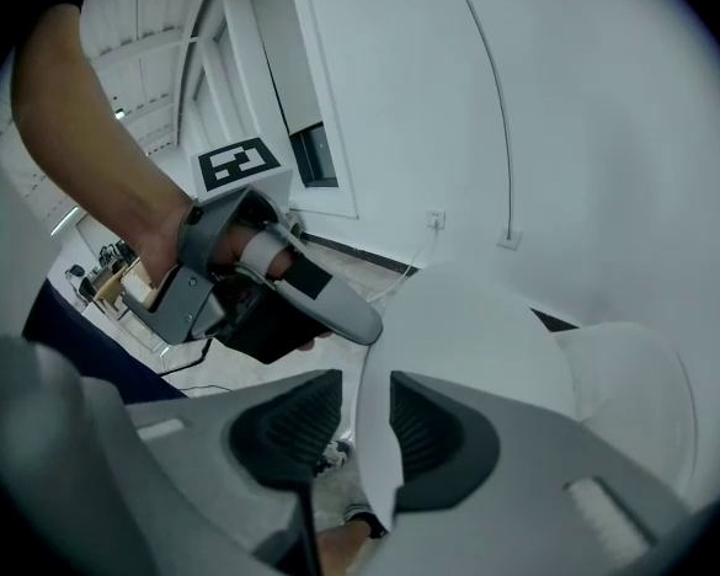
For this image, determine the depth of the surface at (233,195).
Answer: 3.6 inches
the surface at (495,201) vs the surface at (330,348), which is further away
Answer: the surface at (330,348)
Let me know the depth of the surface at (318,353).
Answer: 36.7 inches
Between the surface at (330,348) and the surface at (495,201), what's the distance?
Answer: 40.3 inches
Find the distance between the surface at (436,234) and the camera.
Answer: 35.5 inches
